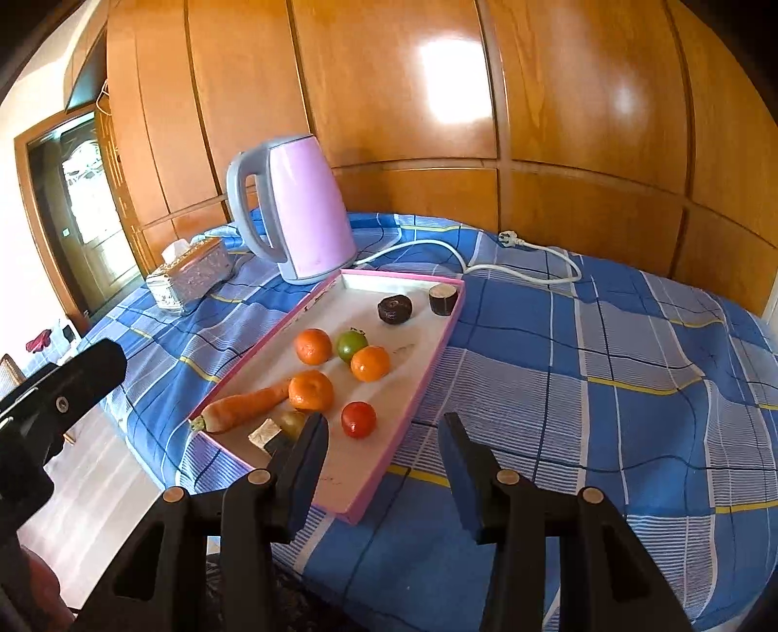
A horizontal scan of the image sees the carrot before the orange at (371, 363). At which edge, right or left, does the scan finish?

Right

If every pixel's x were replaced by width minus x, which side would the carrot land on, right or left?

Right

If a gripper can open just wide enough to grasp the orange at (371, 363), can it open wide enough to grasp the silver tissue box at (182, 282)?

No

